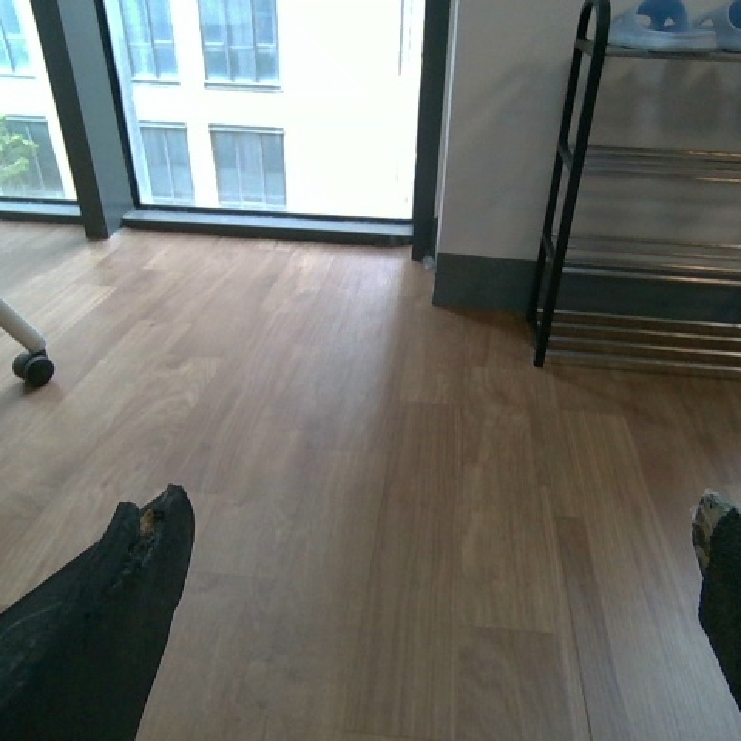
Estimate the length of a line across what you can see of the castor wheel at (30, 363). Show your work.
Real span ≈ 5.8 cm
Edges: (21, 354), (47, 380)
Span in the image = √((47 − 21)² + (380 − 354)²) = 37 px
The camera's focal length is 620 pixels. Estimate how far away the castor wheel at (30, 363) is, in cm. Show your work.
Depth = focal length × real span / span in the image = 620 × 5.8 / 37 = 97.2 cm
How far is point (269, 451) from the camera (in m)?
0.894
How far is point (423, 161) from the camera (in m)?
1.388
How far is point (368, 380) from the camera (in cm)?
106.6
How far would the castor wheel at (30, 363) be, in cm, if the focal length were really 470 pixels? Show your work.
Depth = focal length × real span / span in the image = 470 × 5.8 / 37 = 73.7 cm
